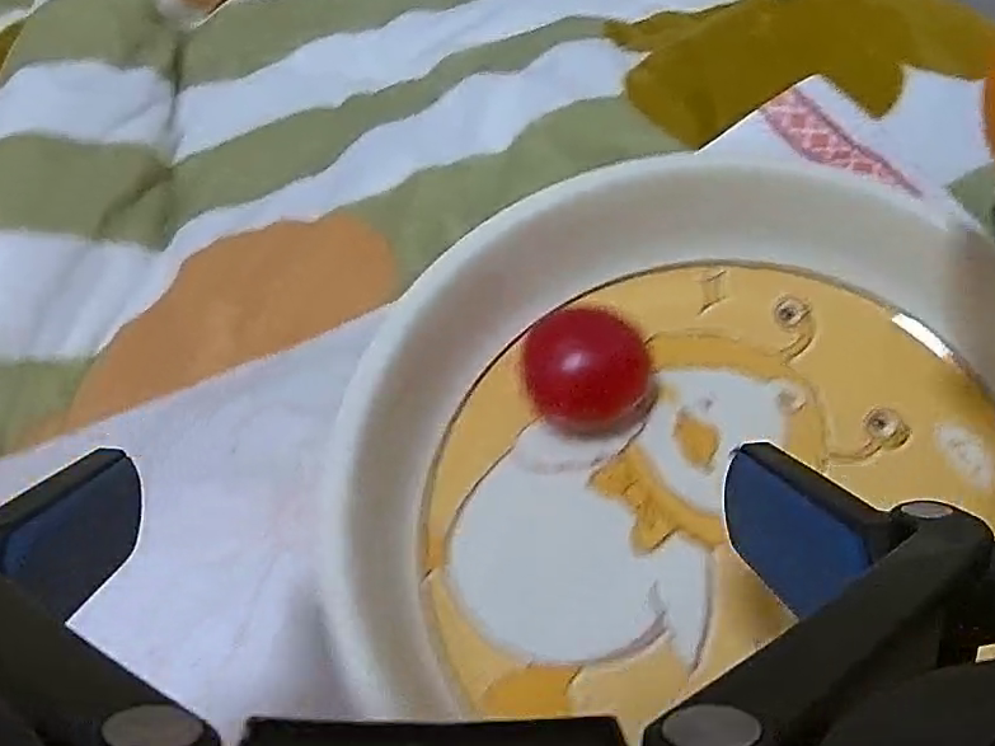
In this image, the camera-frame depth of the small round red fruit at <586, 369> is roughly 23 centimetres.
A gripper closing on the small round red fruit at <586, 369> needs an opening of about 3 centimetres.
